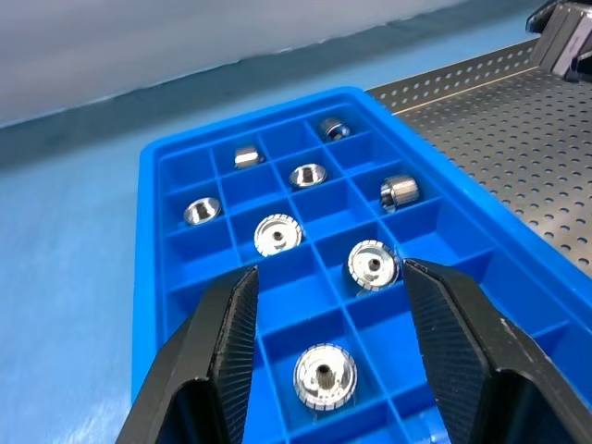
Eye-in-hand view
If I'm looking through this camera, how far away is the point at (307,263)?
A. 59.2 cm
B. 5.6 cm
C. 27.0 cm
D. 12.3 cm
C.
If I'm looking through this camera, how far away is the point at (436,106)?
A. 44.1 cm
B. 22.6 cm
A.
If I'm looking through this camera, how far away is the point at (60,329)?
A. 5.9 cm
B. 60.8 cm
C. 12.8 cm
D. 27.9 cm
D.
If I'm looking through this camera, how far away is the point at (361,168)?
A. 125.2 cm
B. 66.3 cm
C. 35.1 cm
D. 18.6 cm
C.
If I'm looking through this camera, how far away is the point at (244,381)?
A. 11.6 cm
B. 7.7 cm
B.
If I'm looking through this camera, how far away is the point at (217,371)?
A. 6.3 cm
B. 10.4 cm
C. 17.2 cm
A.
